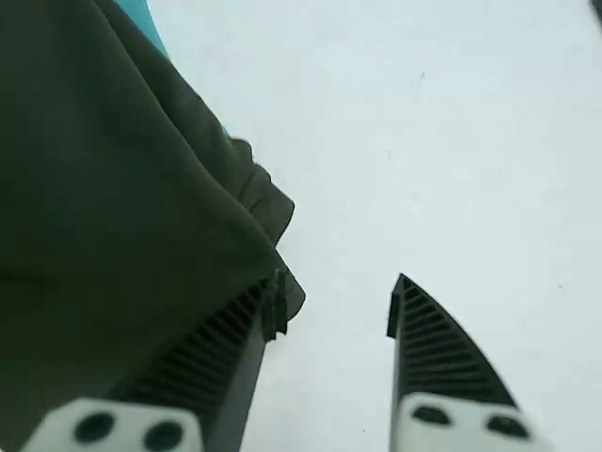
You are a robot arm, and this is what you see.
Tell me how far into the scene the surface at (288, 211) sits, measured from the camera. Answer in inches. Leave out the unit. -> 8.7
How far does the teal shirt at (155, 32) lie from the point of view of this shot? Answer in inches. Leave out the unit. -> 7.6
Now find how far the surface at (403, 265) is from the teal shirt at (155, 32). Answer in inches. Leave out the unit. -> 6.7
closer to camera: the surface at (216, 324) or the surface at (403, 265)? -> surface at (216, 324)
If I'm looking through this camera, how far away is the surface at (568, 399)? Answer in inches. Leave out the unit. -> 10.0
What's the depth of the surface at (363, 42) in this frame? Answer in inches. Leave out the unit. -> 8.9
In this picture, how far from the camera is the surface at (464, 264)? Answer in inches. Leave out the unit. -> 9.5
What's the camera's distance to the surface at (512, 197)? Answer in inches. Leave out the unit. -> 9.6
